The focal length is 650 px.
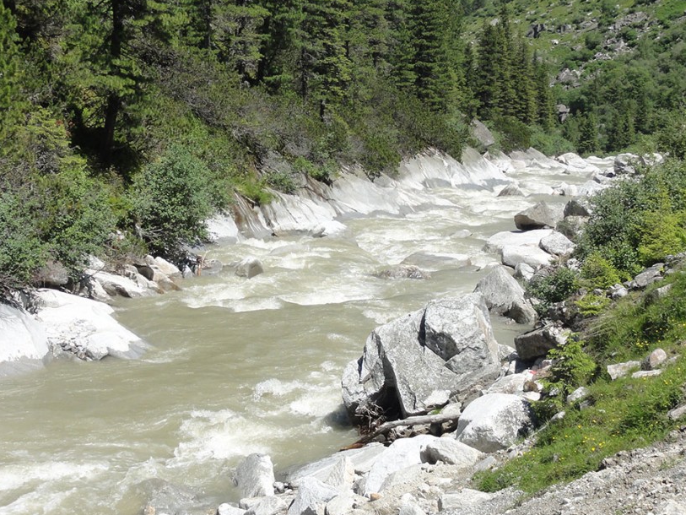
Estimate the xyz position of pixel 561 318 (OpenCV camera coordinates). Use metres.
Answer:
(4.26, 1.18, 12.87)

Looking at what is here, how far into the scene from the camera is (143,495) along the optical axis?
953 centimetres

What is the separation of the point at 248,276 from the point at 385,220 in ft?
47.9

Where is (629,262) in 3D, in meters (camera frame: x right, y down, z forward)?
(5.99, 0.09, 13.78)

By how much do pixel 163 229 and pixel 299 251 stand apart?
5481 mm

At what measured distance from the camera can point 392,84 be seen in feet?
191

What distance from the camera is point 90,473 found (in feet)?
33.1

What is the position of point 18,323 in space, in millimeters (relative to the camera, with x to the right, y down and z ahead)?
(-7235, 1470, 14397)

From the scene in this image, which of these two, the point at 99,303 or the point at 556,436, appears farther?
the point at 99,303

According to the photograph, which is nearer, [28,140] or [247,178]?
[28,140]

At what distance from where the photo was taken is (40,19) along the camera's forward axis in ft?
82.0

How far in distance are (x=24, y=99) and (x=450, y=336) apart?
15.3 meters

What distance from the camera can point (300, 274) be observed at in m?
22.2

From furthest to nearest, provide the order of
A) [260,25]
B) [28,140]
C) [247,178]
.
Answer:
[260,25], [247,178], [28,140]

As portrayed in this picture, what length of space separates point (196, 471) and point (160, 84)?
23978 millimetres

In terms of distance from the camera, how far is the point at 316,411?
12.5m

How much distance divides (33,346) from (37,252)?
2286 millimetres

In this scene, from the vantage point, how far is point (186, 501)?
373 inches

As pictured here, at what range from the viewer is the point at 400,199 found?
40.4 metres

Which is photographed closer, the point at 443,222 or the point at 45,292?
the point at 45,292

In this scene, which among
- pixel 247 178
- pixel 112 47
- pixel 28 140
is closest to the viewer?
pixel 28 140

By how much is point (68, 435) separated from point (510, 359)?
27.0 ft

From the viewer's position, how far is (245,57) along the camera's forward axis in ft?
124
